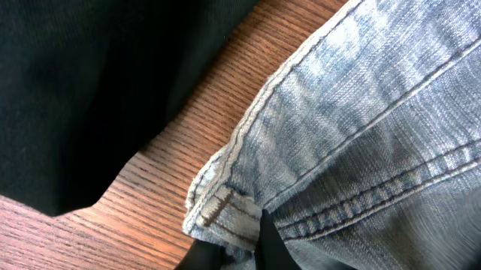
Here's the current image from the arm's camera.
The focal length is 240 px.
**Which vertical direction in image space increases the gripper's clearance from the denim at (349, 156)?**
down

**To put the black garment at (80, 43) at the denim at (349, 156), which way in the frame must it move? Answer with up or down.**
down

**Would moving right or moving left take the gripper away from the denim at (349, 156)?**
left

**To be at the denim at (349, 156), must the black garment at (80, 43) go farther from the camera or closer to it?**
farther

